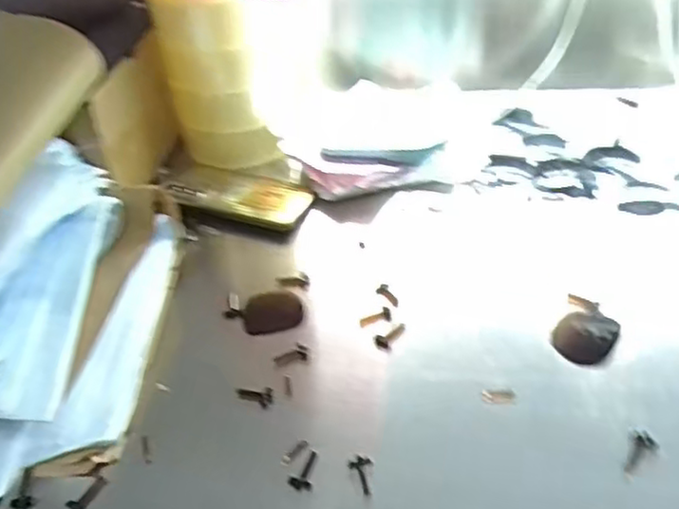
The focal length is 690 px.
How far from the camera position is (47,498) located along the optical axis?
1.529ft

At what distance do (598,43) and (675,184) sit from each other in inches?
12.48

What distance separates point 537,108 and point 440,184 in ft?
0.612

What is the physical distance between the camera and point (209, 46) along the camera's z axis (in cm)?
70.8

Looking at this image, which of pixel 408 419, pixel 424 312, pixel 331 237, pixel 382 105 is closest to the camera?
pixel 408 419

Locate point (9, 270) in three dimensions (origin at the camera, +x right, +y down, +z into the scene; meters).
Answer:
(-0.241, 0.011, 0.504)

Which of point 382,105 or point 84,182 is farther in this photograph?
point 382,105

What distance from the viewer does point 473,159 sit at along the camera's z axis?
729 mm

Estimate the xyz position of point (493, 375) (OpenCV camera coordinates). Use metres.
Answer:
(0.114, 0.090, 0.514)

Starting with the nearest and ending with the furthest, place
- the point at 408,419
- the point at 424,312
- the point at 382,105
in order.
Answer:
1. the point at 408,419
2. the point at 424,312
3. the point at 382,105

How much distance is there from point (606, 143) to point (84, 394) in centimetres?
56.8

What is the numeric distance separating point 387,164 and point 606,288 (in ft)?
0.834

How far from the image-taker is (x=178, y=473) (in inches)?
18.53

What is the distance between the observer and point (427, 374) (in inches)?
20.49

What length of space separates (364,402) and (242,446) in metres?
0.092

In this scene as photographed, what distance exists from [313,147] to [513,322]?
296mm

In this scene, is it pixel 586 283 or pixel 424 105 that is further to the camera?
pixel 424 105

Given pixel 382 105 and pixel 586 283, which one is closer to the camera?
pixel 586 283

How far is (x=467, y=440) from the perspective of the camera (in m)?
0.478

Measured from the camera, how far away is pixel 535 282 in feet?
1.926

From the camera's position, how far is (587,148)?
733mm

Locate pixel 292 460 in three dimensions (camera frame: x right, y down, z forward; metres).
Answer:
(-0.032, 0.140, 0.470)

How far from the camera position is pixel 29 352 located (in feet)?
1.634
